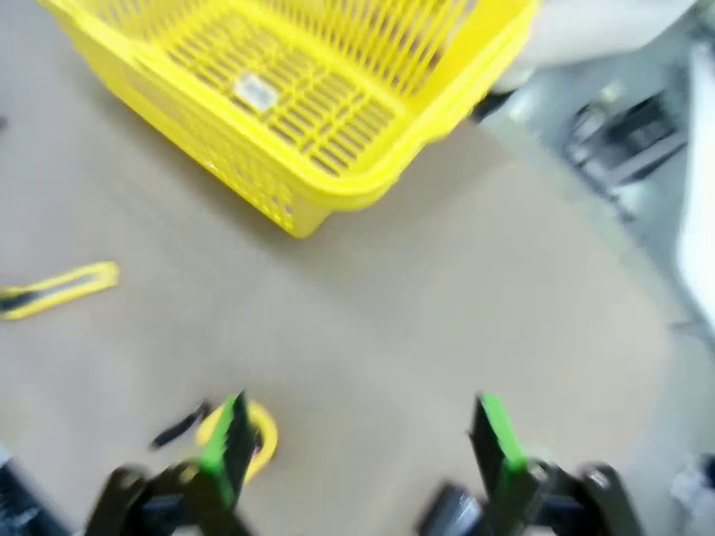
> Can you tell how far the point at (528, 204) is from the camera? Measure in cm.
42.3 cm
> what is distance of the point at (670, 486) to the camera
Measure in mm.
409 mm
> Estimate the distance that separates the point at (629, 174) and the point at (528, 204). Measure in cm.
165.2 cm
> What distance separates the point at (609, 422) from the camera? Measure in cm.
39.7 cm
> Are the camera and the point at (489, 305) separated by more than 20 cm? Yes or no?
Yes
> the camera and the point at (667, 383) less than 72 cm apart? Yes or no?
Yes
